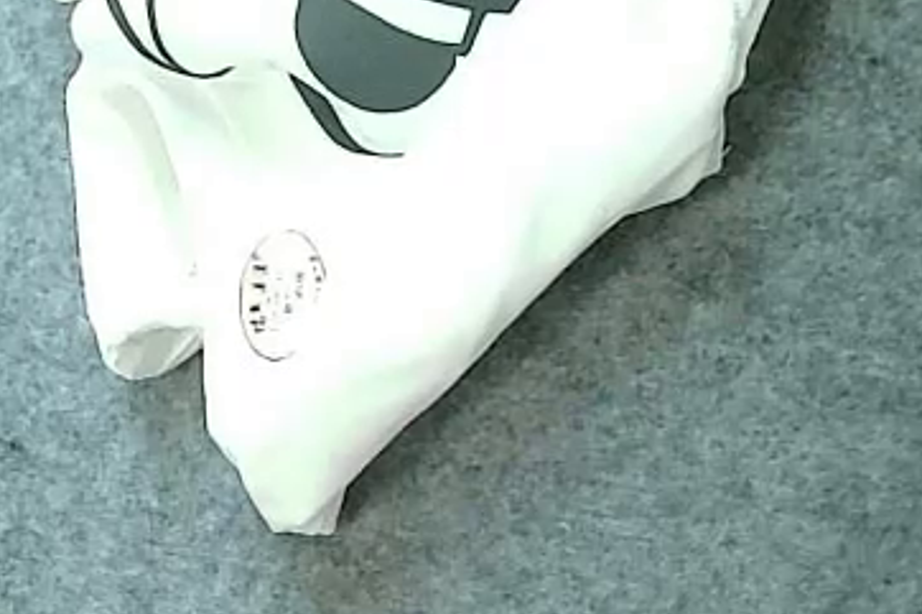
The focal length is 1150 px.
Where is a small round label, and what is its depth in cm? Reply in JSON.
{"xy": [281, 286], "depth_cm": 22.5}
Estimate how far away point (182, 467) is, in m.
0.25
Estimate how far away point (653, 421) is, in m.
0.23
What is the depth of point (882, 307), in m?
0.22
